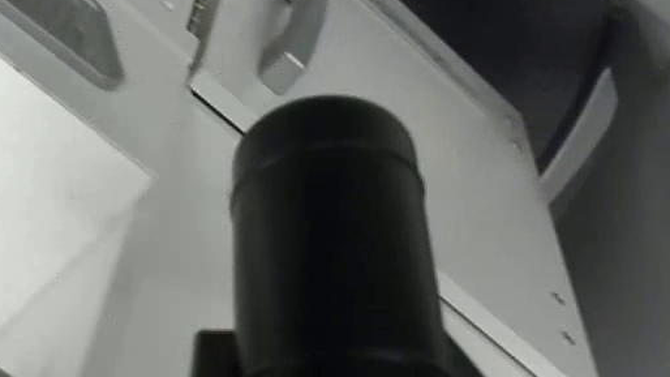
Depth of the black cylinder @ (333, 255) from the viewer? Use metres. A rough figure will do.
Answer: 0.15 metres
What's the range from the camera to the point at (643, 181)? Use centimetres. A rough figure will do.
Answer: 58 centimetres
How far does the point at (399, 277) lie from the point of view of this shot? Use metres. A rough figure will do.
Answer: 0.15 metres
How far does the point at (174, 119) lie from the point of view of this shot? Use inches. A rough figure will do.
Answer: 13 inches
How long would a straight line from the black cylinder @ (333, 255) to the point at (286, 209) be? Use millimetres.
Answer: 13 millimetres
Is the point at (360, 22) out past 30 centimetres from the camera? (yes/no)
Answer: yes
